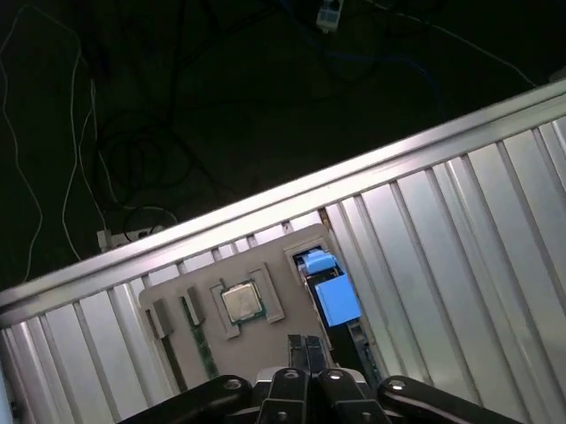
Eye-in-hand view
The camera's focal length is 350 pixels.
Compute the depth of the surface at (53,294) in camera coordinates. Answer in a sentence. -> Measured from the camera, the surface at (53,294) is 14.7 inches away.
From where this photo was taken, how far away is the disk at (336,301)? Answer in a sentence. -> The distance from the camera to the disk at (336,301) is 8.2 inches.
Work out how far the surface at (24,182) is from the camera's viewpoint. Answer in a sentence. -> As far as I can tell, the surface at (24,182) is 49.5 inches from the camera.
In this picture, how far from the camera is the grey parts tray at (269,259)? Answer in a sentence. -> In this image, the depth of the grey parts tray at (269,259) is roughly 14.1 inches.
How far would I have to move to get from the grey parts tray at (269,259) to the disk at (336,301) in a straight line? Answer in a sentence. -> The actual distance between the grey parts tray at (269,259) and the disk at (336,301) is close to 6.3 inches.
Could you tell me how far apart the surface at (117,352) and the surface at (24,182) really are? Answer in a sentence. -> The surface at (24,182) lies at a distance from the surface at (117,352) of about 47.1 inches.
Looking at this photo, what's the depth of the surface at (508,387)? Answer in a sentence. -> In camera coordinates, the surface at (508,387) has a depth of 14.0 inches.
